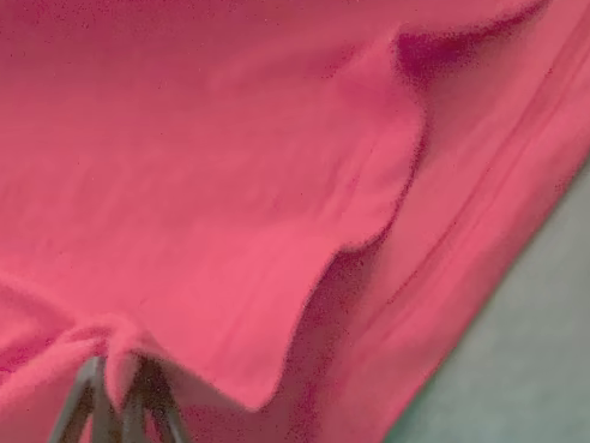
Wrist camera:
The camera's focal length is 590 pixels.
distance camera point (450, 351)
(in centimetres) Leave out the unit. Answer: 12.4
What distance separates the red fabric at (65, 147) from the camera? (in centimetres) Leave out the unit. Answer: 18.5
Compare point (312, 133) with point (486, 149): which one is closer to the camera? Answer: point (486, 149)
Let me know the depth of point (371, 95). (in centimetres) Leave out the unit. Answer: 17.3
